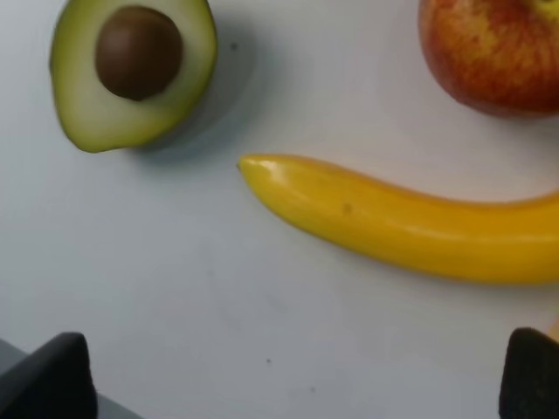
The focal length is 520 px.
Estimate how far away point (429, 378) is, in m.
0.263
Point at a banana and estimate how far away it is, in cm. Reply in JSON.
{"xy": [393, 219], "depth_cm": 21.9}
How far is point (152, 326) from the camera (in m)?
0.277
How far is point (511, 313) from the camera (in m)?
0.253
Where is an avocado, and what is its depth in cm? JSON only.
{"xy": [132, 71], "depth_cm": 21.3}
